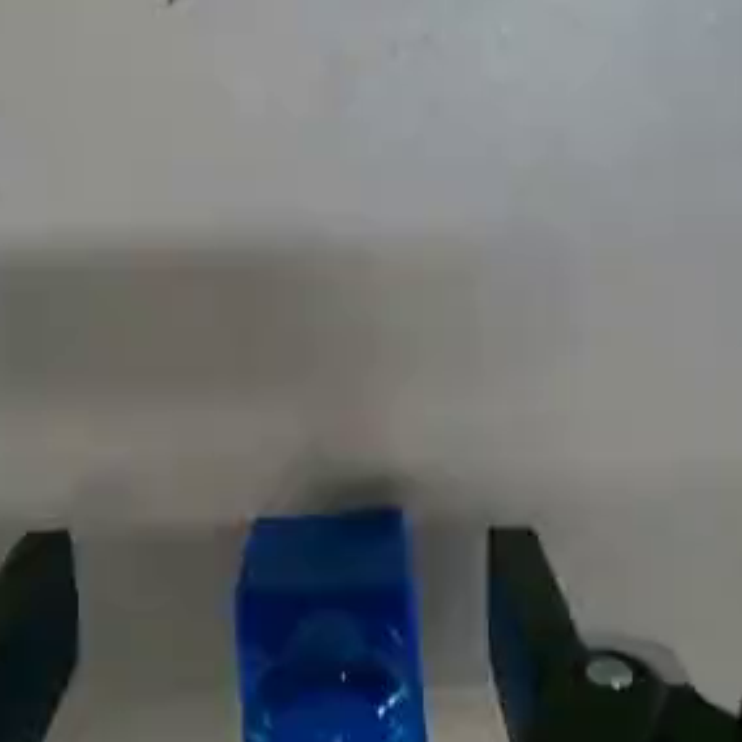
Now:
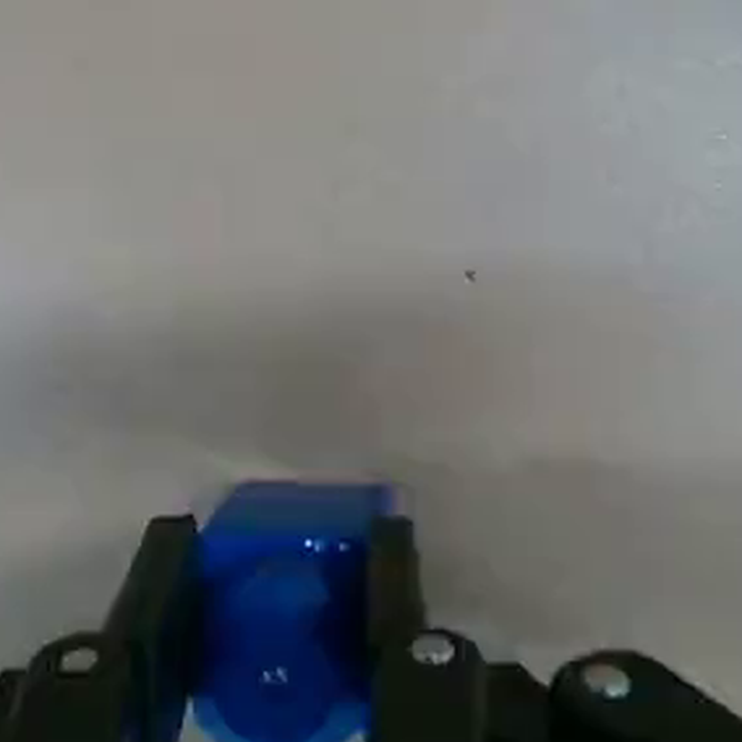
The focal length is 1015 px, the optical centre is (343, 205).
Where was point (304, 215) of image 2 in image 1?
out of view
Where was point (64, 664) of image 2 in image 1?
on the gripper
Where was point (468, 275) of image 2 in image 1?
out of view
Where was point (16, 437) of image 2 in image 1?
out of view
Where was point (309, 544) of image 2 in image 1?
moved
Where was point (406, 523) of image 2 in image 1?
on the gripper
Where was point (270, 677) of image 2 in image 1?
moved
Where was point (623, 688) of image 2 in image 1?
on the gripper
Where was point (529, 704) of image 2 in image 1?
on the gripper
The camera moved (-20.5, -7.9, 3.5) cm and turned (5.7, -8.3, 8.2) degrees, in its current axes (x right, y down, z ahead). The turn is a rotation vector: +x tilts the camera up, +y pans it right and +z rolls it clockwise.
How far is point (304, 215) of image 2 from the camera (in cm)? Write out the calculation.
Same point in image 1: out of view, so can't triangulate
Depth ~ 19.8 cm
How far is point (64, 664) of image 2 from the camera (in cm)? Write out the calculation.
Same point in image 1: it moves with the camera, so can't triangulate
Depth ~ 10.6 cm
